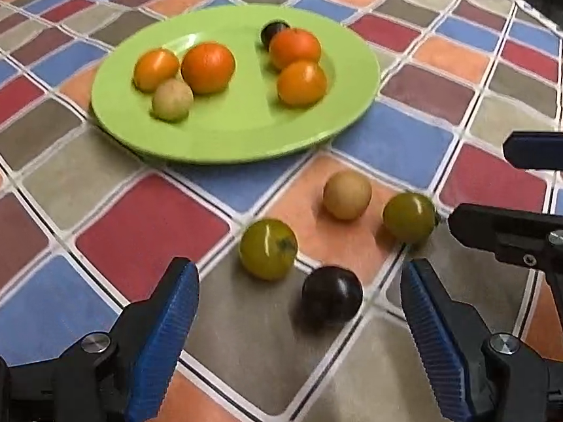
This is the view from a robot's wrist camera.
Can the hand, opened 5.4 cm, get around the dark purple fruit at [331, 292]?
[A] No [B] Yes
B
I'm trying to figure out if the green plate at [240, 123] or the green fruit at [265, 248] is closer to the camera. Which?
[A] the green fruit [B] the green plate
A
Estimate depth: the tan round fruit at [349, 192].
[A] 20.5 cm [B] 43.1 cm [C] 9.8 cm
A
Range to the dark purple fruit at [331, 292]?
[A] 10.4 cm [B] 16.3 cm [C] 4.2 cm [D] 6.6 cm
B
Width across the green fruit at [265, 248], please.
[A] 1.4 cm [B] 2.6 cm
B
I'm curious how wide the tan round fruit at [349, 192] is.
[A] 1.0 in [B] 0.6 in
A
